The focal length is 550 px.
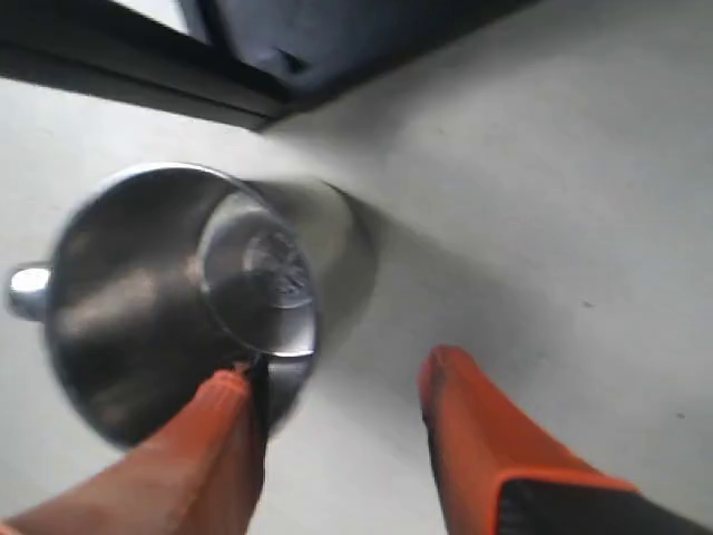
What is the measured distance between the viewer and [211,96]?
0.16 meters

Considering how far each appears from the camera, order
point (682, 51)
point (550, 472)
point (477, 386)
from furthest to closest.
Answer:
point (682, 51) → point (477, 386) → point (550, 472)

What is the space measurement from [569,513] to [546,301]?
14.0 cm

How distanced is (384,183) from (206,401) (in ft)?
0.43

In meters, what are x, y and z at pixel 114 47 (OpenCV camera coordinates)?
(-0.049, -0.040, 0.113)

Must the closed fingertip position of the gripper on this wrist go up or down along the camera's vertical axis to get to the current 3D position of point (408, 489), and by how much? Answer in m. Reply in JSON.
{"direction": "down", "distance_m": 0.065}

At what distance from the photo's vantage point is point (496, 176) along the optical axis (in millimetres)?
196

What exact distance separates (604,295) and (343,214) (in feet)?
0.31

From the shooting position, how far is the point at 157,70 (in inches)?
5.05

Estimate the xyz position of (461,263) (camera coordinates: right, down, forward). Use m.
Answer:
(0.039, 0.007, 0.202)

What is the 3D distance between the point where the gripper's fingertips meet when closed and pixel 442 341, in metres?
0.09

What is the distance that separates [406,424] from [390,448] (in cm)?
1.2

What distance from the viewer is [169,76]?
0.13m

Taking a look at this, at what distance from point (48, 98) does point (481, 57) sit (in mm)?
183

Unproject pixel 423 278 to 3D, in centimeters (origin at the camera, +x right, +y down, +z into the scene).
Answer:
(2.6, 1.3, 20.7)

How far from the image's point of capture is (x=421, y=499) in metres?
0.22

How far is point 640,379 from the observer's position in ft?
0.63

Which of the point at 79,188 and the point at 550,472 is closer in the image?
the point at 550,472

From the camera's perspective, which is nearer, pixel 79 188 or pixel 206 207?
pixel 206 207

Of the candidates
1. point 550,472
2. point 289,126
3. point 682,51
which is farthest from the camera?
point 289,126

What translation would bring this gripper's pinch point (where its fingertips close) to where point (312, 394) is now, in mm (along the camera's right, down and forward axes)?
(-17, 29, 103)

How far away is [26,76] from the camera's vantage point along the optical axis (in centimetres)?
10.8

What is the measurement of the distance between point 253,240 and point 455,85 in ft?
0.31

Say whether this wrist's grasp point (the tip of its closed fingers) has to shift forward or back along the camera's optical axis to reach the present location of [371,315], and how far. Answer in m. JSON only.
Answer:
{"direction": "forward", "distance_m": 0.093}

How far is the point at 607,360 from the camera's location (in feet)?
0.63

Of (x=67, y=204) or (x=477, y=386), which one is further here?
(x=67, y=204)

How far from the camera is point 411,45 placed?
180 millimetres
